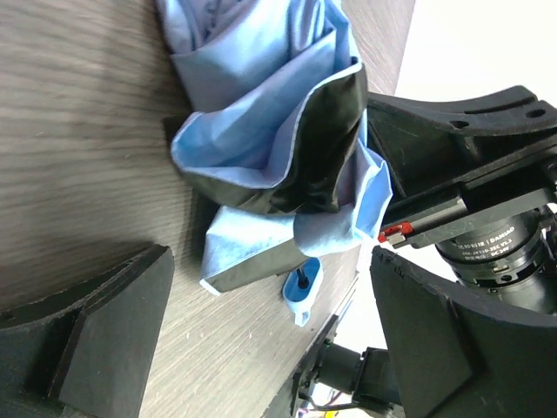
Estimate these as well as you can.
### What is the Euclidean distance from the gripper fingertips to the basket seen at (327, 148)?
roughly 5.1 cm

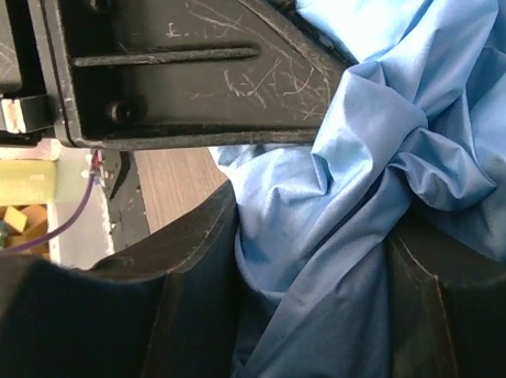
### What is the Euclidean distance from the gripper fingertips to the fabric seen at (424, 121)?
roughly 6.1 cm

